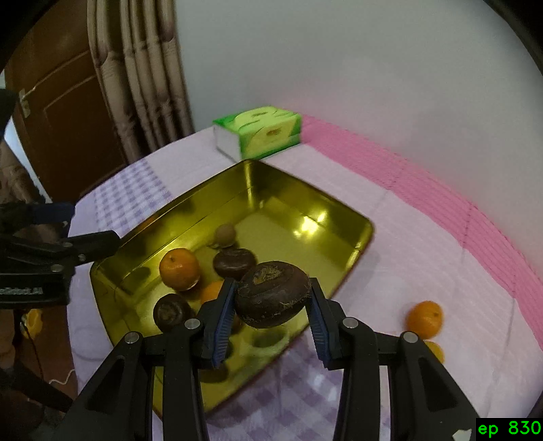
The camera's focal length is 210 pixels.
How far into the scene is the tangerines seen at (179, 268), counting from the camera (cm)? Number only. 17.2
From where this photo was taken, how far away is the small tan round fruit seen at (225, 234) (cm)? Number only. 21.0
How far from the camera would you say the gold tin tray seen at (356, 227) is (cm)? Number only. 19.4
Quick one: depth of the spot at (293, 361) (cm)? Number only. 14.7
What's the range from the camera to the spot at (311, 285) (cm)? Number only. 10.6
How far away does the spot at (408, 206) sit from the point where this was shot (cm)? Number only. 25.8
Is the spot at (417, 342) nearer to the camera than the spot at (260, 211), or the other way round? spot at (417, 342)
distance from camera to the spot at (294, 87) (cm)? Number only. 45.1
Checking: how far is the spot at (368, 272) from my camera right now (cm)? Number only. 19.7
